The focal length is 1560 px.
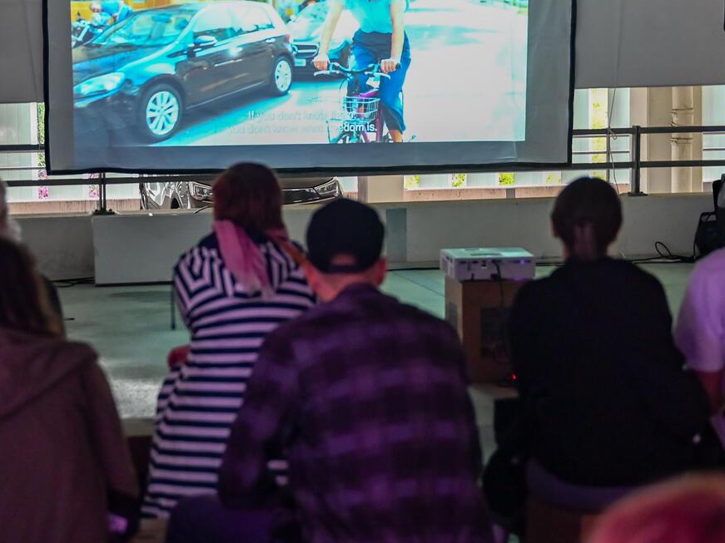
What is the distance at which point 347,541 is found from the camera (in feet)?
8.61

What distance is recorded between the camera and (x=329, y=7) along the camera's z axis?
28.5 feet

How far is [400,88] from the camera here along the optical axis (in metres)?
8.84

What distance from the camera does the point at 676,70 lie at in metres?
9.84

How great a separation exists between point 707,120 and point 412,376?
11.3m

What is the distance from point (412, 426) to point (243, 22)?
6353 millimetres

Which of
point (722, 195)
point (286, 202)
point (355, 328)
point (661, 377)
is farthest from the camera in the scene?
point (286, 202)

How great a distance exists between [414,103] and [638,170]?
1.87m

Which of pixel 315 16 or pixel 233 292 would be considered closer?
pixel 233 292

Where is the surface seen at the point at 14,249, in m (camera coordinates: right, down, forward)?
(-0.60, -0.04, 2.67)

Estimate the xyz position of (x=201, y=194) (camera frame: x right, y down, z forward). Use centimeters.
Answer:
(-99, -48, 957)

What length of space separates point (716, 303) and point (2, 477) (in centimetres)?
150

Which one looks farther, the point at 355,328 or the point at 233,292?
the point at 233,292

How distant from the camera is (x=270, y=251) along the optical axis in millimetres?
3320

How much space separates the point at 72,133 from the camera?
8588 millimetres

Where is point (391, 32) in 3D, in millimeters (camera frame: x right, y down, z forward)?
(164, -1347, 8792)

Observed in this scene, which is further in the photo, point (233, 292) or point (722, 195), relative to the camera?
point (722, 195)

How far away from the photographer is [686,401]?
311 centimetres

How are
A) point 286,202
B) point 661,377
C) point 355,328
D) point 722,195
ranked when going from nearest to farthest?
1. point 355,328
2. point 661,377
3. point 722,195
4. point 286,202

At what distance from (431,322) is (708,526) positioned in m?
1.51

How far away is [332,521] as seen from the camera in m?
2.64

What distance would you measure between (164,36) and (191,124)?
509 mm

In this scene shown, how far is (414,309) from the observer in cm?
266
